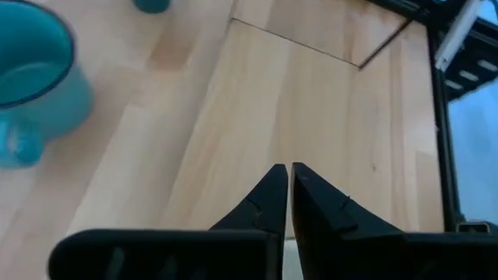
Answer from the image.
Operator: How far should the hand move laterally to line up with the teal mug near (x=30, y=112)?
Robot: Probably 21 cm to the left.
Operator: Side of the handle with respect to the end effector: left or right?
Robot: left
Operator: If the gripper moves 28 cm in the direction it points, is it still short of the handle, or not? (yes/no)
Robot: No
Operator: How far ahead along the tool axis is the teal mug near (x=30, y=112) from the TCP?
Robot: About 13 cm, forward only.
